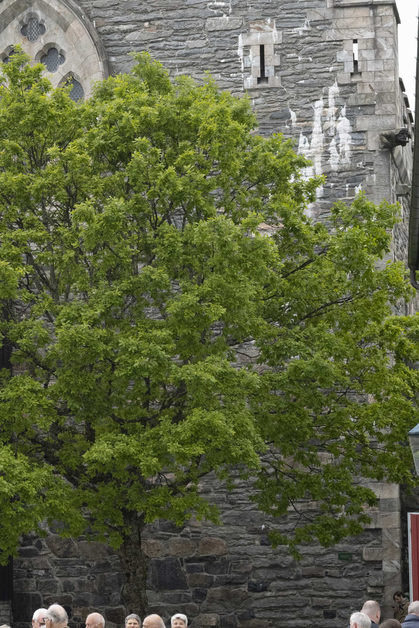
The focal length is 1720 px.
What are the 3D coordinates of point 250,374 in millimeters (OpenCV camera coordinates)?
(555, 826, 23691)

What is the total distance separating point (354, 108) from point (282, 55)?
158 centimetres

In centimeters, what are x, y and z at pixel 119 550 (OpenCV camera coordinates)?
(-138, 364, 2654)

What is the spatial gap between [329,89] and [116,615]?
9.73 metres

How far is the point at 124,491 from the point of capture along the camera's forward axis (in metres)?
24.2

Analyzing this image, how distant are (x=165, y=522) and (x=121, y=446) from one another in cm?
653

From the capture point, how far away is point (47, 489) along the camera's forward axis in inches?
922

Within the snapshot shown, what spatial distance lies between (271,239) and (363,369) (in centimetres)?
259

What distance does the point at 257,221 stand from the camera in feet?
81.8

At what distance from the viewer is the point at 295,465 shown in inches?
1104

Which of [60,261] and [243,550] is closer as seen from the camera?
[60,261]

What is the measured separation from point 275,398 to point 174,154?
3.83m

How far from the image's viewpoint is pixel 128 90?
82.6 feet

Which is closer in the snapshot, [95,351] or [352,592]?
[95,351]

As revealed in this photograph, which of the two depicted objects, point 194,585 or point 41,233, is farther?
point 194,585

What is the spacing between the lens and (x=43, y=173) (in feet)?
80.9

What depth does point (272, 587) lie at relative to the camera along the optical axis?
2891 cm

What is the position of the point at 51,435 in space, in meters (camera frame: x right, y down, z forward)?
(-2.31, 1.77, 25.02)

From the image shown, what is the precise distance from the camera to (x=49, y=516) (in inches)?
918

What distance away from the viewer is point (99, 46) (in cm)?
3039

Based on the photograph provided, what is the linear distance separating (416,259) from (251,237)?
30.9 feet
